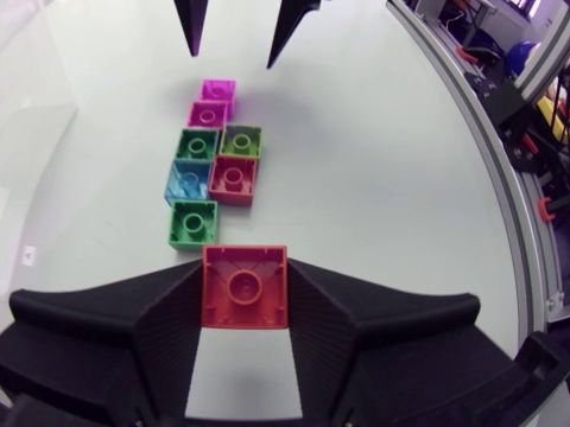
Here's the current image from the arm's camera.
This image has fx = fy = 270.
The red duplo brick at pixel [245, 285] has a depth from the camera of 9.9 cm.
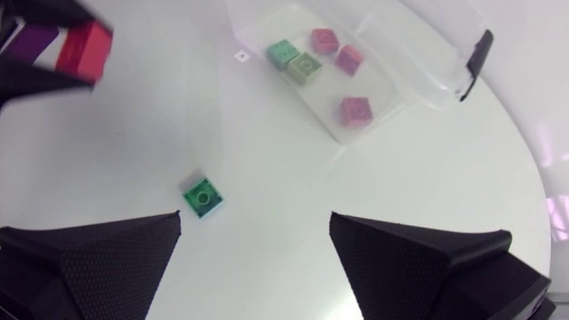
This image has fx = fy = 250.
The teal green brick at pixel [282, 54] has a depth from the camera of 25.6 cm.
